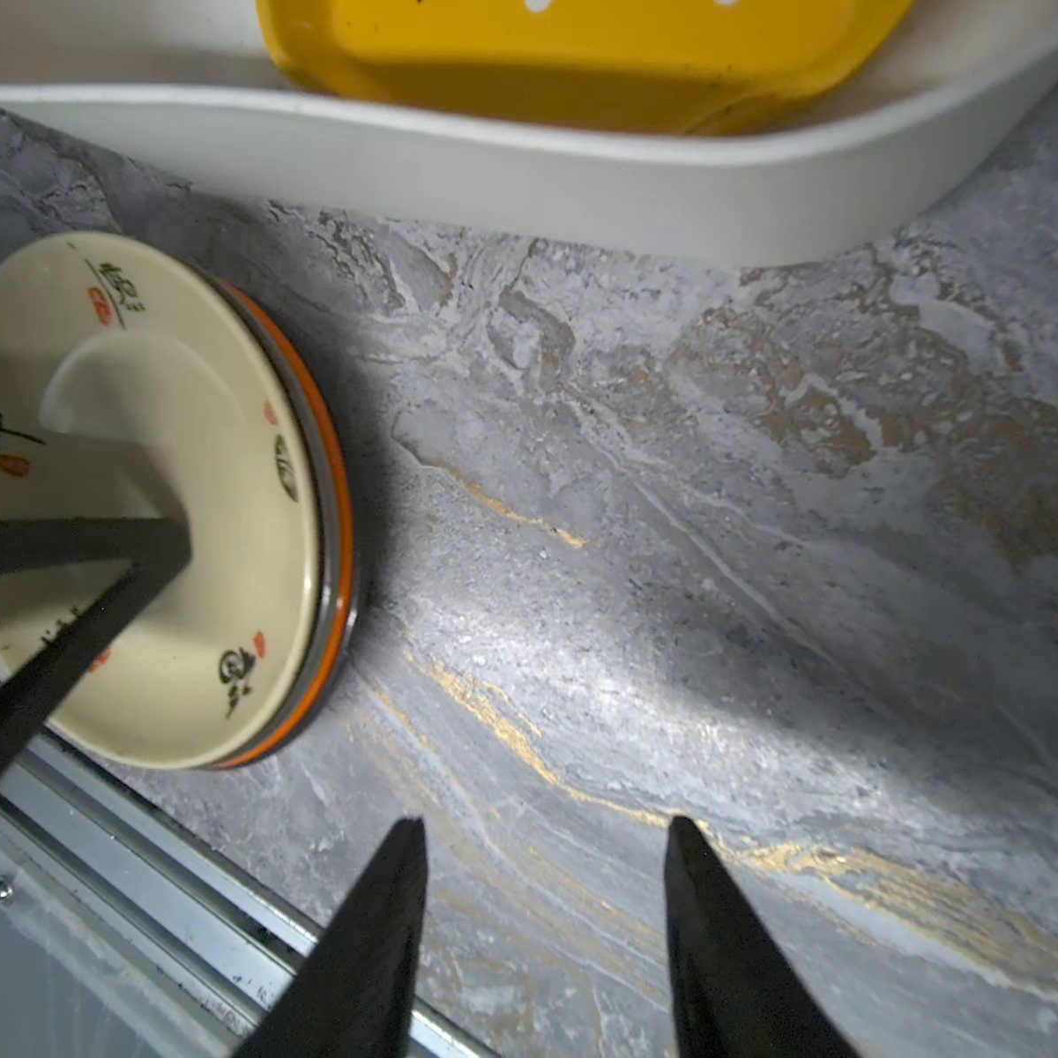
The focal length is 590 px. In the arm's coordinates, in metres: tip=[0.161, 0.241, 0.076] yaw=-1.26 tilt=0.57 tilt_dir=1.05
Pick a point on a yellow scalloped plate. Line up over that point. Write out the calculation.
Yellow scalloped plate: at (704, 68)
Spot straight below the gripper: (638, 701)
Offset right in the image ≈ 0.018 m
Offset up in the image ≈ 0.138 m
Image right, in the arm's axes = (cos(yaw), sin(yaw)) = (cos(-1.26), sin(-1.26)) = (0.306, -0.952)
Image up, in the arm's axes = (-sin(yaw), cos(yaw)) = (0.952, 0.306)
Move = offset right × image right + offset up × image up = 0.018 × (0.306, -0.952) + 0.138 × (0.952, 0.306) = (0.137, 0.025) m
Target = tip + move = (0.161, 0.241) + (0.137, 0.025) = (0.298, 0.266) m
Distance to move = √(0.137² + 0.025²) = 0.139 m
Already lined up (within 0.02 m)? 0.139 ≥ 0.02, so no
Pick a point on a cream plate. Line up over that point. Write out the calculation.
Cream plate: at (116, 409)
Spot straight below the gripper: (638, 701)
Offset right in the image ≈ -0.175 m
Offset up in the image ≈ 0.078 m
Image right, in the arm's axes = (cos(yaw), sin(yaw)) = (cos(-1.26), sin(-1.26)) = (0.306, -0.952)
Image up, in the arm's axes = (-sin(yaw), cos(yaw)) = (0.952, 0.306)
Move = offset right × image right + offset up × image up = -0.175 × (0.306, -0.952) + 0.078 × (0.952, 0.306) = (0.021, 0.190) m
Target = tip + move = (0.161, 0.241) + (0.021, 0.190) = (0.182, 0.431) m
Distance to move = √(0.021² + 0.190²) = 0.191 m
Already lined up (within 0.02 m)? 0.191 ≥ 0.02, so no
